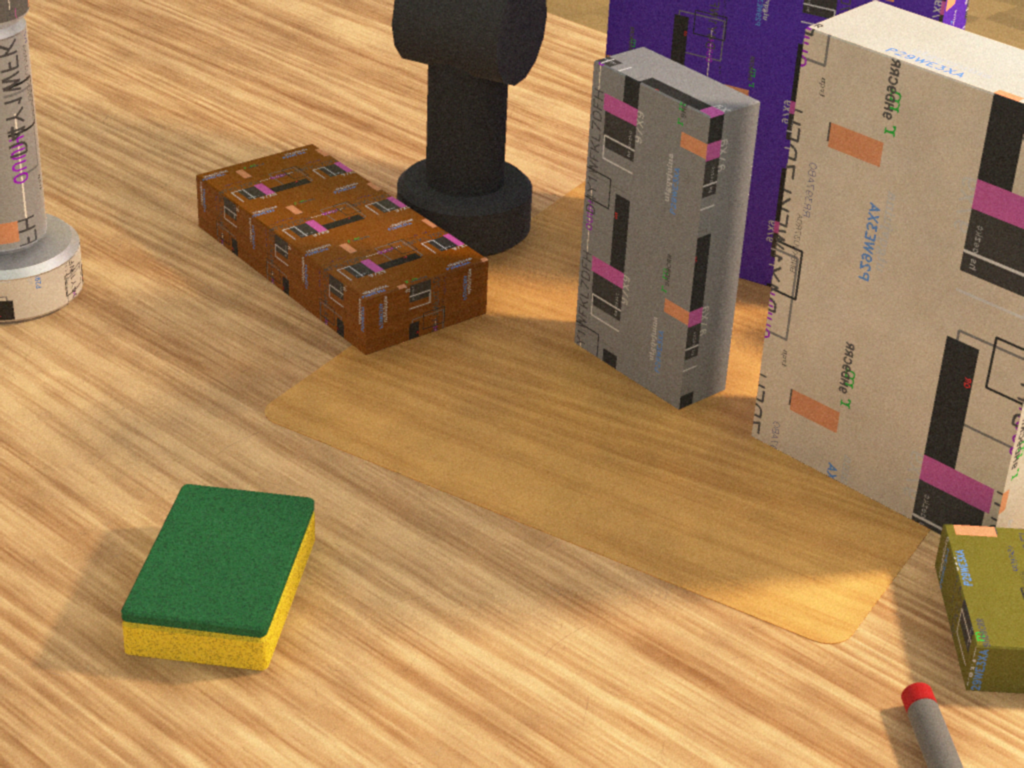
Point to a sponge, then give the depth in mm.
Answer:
(220, 577), 839 mm

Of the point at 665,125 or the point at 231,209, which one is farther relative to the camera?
the point at 231,209

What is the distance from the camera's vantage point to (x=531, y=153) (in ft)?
4.241

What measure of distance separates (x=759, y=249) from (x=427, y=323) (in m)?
0.214

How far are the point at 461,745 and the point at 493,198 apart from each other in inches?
17.72

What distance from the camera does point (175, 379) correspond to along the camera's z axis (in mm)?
1026

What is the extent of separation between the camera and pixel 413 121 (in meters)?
1.330

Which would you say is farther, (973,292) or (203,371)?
(203,371)

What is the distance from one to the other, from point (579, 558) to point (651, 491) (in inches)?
2.73

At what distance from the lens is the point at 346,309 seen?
105.5 cm

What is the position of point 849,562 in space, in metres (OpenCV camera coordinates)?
(0.165, 0.087, 0.909)

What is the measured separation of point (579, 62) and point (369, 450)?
556 millimetres

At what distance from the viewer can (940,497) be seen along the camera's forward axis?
92.2 cm

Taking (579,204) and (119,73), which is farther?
(119,73)

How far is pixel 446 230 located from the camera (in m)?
1.144

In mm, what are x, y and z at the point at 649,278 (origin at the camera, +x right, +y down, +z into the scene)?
(74, -57, 1003)

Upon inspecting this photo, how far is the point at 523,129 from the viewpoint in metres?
1.326

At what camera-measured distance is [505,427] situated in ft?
3.273
